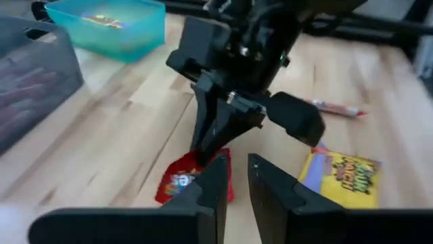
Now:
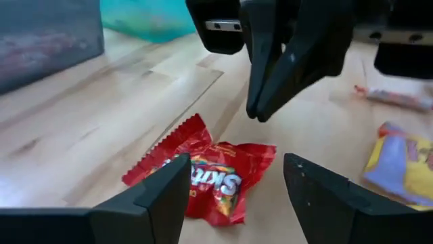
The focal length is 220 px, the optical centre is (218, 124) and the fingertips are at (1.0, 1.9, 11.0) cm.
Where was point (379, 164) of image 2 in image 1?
[306, 178]
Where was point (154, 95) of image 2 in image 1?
[137, 131]
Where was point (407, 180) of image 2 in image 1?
[321, 190]
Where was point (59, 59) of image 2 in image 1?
[47, 102]
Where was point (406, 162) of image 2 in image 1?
[323, 175]
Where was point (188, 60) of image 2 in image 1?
[161, 83]
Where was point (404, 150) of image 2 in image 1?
[324, 166]
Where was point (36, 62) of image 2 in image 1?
[28, 111]
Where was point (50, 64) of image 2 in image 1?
[41, 109]
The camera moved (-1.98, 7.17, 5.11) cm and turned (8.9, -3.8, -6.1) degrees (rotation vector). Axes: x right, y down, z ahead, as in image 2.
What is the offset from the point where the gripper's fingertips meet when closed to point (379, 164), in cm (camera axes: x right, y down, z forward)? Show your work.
In image 1: (306, 178)
Lens distortion: small
Corrected for the turn = (306, 178) rotated by (-8.9, 3.8, 6.1) degrees = (320, 229)
Disparity in y = 229 − 164 = 65 px
Pixels from centre = 229 − 124 = 105 px
Depth = (focal length × move down − pixels from centre × move ahead) ÷ disparity = (220 × 7.17 − 105 × 5.11) ÷ 65 = (1577.4 − 536.55) ÷ 65 = 1040.85 ÷ 65 = 16.0 cm
Right of the camera ≈ 11.9 cm
Down from the camera ≈ 3.0 cm
Offset = (right, down, depth) − fingertips = (11.9, 3.0, 16.0) − (1.0, 1.9, 11.0) = (10.9, 1.1, 5.0) cm
Is that point where the fingertips would close? no
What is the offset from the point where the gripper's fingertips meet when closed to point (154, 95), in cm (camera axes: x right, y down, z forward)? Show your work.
In image 1: (137, 131)
Lens distortion: small
Corrected for the turn = (137, 131) rotated by (-8.9, 3.8, 6.1) degrees = (150, 157)
Disparity in y = 157 − 95 = 62 px
Pixels from centre = 157 − 124 = 33 px
Depth = (focal length × move down − pixels from centre × move ahead) ÷ disparity = (220 × 7.17 − 33 × 5.11) ÷ 62 = (1577.4 − 168.63) ÷ 62 = 1408.77 ÷ 62 = 22.7 cm
Right of the camera = (x − centre x) × depth ÷ focal length = (154 − 218) × 22.7 ÷ 220 = -6.6 cm
Down from the camera = (y − centre y) × depth ÷ focal length = (95 − 124) × 22.7 ÷ 220 = -3.0 cm
Offset = (right, down, depth) − fingertips = (-6.6, -3.0, 22.7) − (1.0, 1.9, 11.0) = (-7.6, -4.9, 11.7) cm
Is that point where the fingertips would close? no
